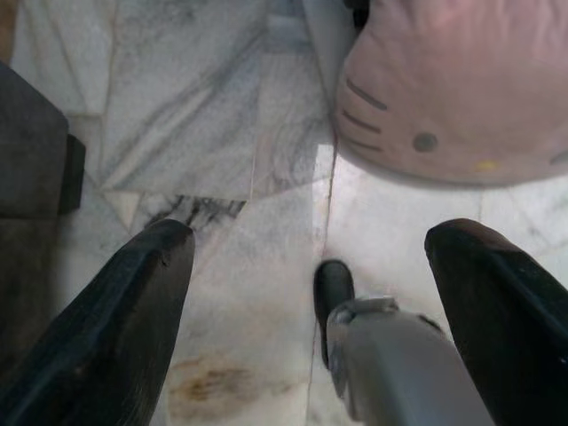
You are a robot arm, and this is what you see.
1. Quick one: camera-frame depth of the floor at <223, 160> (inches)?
26.0 inches.
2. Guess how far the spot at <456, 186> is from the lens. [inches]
24.8 inches.
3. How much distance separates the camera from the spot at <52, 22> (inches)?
27.6 inches.
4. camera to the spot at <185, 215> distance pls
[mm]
660 millimeters.
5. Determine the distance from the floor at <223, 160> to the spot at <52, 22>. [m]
0.436 meters.
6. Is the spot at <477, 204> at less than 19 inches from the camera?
No.
